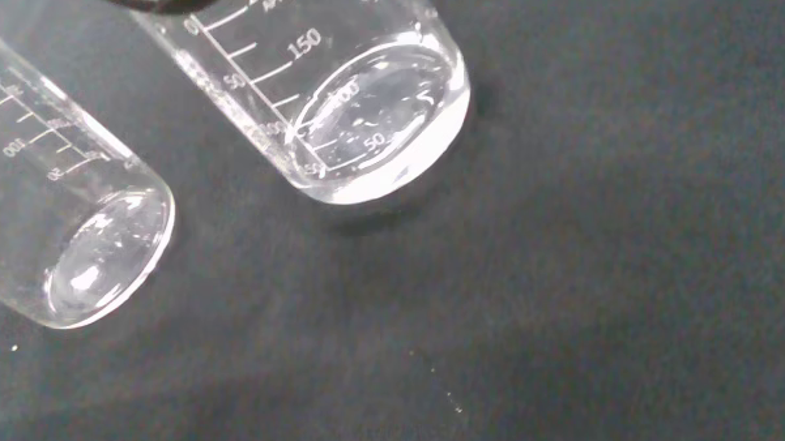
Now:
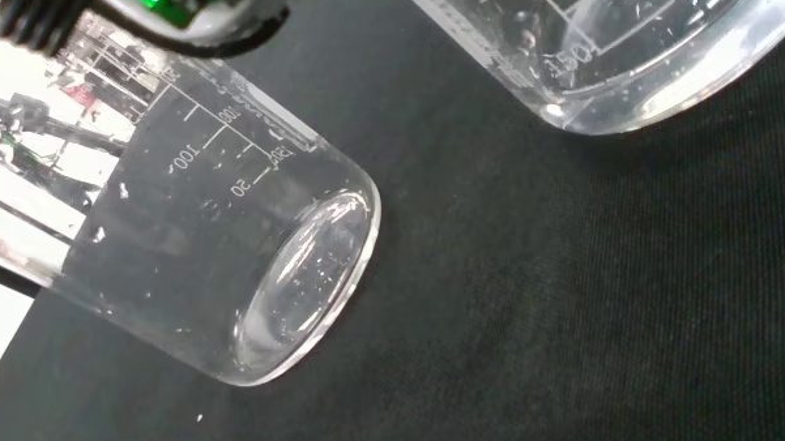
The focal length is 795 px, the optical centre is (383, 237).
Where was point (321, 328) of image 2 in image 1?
[125, 293]
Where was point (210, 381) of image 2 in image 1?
[23, 320]
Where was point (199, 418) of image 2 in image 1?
[14, 348]
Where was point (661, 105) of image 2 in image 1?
[358, 197]
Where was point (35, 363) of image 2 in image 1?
out of view
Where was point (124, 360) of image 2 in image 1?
out of view
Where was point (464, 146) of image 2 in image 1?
[239, 179]
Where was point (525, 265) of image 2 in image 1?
[275, 273]
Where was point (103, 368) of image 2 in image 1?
out of view
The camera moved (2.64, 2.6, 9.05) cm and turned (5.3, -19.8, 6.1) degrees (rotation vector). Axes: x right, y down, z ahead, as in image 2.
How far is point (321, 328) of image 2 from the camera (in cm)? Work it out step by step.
Same point in image 1: (125, 293)
Lens distortion: small
Corrected for the turn = (125, 293) rotated by (-5.3, 19.8, -6.1) degrees = (418, 376)
Shift in x = 418 − 321 = 97 px
Pixels from centre = 418 − 383 = 35 px
Depth = (focal length × move right − pixels from centre × move ahead) ÷ shift = (795 × 2.64 − 35 × 9.05) ÷ 97 = (2098.8 − 316.75) ÷ 97 = 1782.05 ÷ 97 = 18.4 cm
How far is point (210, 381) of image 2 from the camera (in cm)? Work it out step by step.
Same point in image 1: (23, 320)
Lens distortion: small
Corrected for the turn = (23, 320) rotated by (-5.3, 19.8, -6.1) degrees = (330, 407)
Shift in x = 330 − 210 = 120 px
Pixels from centre = 330 − 383 = -53 px
Depth = (focal length × move right − pixels from centre × move ahead) ÷ shift = (795 × 2.64 − (-53) × 9.05) ÷ 120 = (2098.8 − (-479.65)) ÷ 120 = 2578.45 ÷ 120 = 21.5 cm
